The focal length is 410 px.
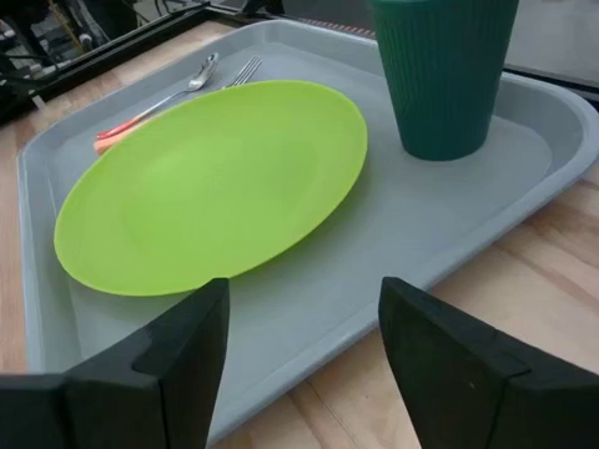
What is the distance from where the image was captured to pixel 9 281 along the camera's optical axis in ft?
1.008

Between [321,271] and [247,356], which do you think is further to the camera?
[321,271]

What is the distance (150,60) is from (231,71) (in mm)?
230

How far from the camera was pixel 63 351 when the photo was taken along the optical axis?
0.228m

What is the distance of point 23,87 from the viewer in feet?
2.025

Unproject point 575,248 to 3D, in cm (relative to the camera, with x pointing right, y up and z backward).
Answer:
(14.1, -1.3, -21.8)

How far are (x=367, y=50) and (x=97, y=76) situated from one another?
497mm

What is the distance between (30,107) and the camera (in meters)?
0.616

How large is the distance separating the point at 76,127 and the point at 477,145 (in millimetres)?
451

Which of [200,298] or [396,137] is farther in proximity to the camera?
[396,137]

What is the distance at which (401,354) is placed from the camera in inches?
3.68

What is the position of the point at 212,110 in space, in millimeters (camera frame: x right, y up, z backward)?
(-88, 115, -402)

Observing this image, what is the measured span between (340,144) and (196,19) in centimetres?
57.2

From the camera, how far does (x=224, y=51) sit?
0.553 meters

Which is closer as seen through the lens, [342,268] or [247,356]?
[247,356]

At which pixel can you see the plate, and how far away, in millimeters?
(219, 181), 331 millimeters

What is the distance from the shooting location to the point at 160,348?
6.6 centimetres

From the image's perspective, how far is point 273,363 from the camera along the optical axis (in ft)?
0.681
